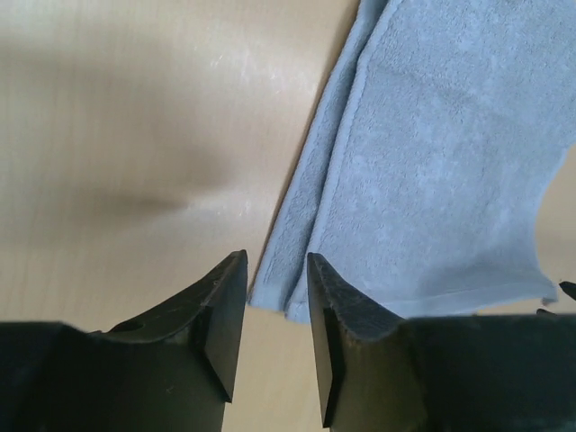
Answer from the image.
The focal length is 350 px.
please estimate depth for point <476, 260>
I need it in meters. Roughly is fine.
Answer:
0.32m.
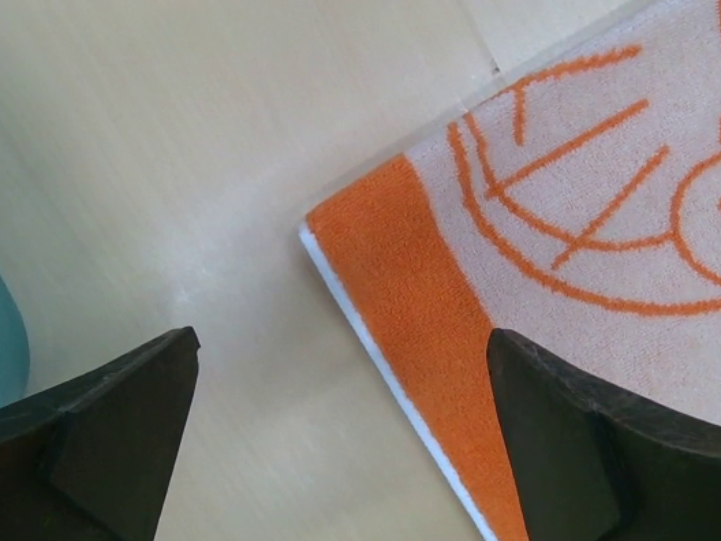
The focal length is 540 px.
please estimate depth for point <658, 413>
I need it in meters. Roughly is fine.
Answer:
0.09m.
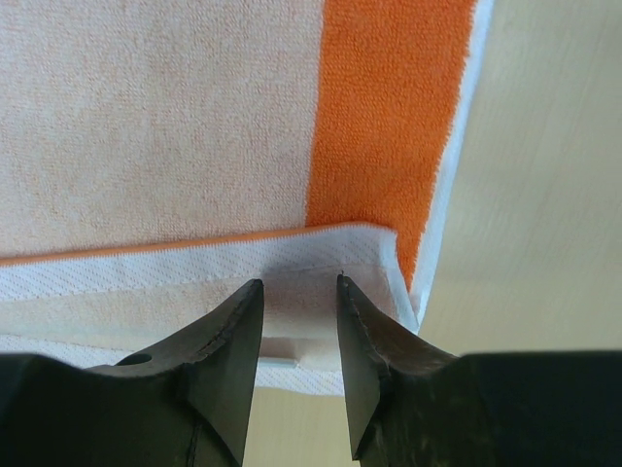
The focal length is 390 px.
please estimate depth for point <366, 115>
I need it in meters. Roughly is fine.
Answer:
0.14m.
